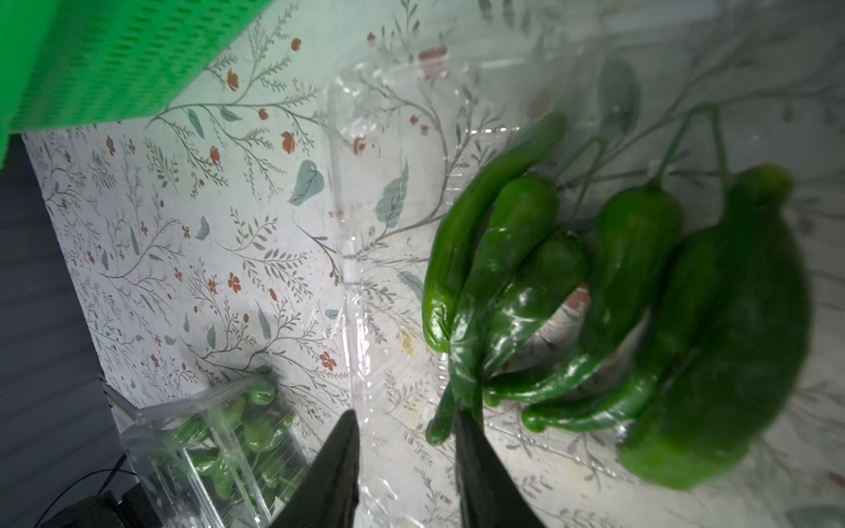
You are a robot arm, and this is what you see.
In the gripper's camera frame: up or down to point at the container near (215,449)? down
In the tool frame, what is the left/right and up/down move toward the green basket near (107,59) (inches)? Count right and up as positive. [-5.7, +4.1]
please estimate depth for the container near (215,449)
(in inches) 8.6
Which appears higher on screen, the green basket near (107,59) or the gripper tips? the green basket near (107,59)
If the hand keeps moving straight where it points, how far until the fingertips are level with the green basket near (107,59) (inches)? 4.0
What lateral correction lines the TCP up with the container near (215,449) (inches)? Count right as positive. -5.7
